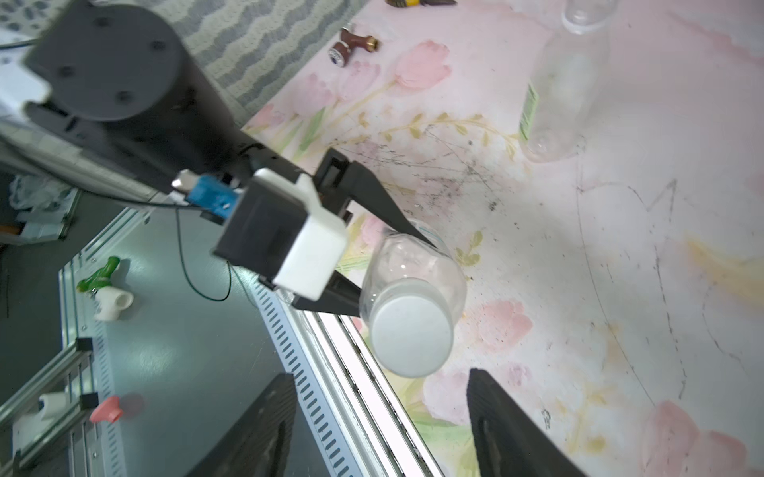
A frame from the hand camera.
- the white cap @ (409, 326) forward offset from the fingertips along the gripper's pointing direction: 3 cm
- the white cap @ (409, 326) side relative to gripper (left/right): right
